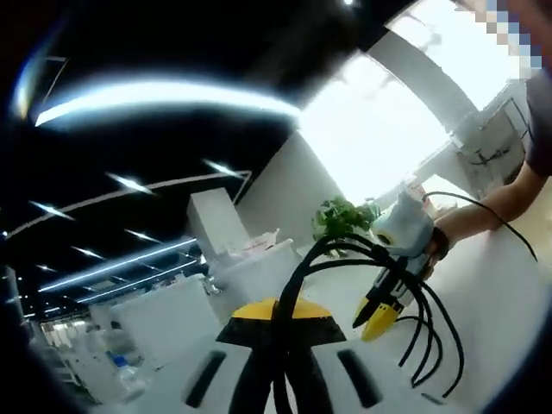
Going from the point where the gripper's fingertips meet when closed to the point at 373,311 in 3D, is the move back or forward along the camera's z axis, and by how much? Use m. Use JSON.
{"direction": "forward", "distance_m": 0.082}

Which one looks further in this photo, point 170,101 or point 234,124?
point 234,124

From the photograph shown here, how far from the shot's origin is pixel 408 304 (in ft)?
0.546

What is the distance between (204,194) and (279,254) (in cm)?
274.7

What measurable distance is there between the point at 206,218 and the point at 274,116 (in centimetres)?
203.2

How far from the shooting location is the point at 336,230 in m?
0.945

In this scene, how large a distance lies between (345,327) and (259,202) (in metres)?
3.661

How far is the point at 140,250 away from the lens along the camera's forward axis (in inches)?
141.62

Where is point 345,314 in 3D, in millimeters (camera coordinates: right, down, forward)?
(141, 233, 344)

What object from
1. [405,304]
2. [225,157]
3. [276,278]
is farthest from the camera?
[225,157]

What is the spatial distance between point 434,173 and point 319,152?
69.80 inches

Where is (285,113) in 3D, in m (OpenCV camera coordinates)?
(0.052, -1.578, 2.668)

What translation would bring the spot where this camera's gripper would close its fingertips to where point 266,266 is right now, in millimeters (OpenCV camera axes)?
(-66, 191, 641)

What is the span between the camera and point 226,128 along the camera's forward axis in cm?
242.3

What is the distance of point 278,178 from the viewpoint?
3382mm

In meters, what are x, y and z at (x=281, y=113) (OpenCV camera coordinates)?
(-0.018, -1.558, 2.635)

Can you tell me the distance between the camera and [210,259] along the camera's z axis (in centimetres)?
291.7

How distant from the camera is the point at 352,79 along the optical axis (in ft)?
6.528

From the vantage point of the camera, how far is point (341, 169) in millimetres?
2551

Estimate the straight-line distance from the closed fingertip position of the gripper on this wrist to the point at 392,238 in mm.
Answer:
169

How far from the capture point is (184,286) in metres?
0.550

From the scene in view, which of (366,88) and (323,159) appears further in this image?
(323,159)

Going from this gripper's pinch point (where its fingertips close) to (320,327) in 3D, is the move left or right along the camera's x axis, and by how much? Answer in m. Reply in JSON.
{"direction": "right", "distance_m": 0.020}

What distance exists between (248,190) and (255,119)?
5.948ft

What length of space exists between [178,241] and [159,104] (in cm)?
365.7

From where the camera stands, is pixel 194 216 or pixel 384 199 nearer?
pixel 384 199

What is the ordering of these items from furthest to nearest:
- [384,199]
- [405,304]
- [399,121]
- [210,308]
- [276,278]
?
[384,199]
[399,121]
[276,278]
[210,308]
[405,304]
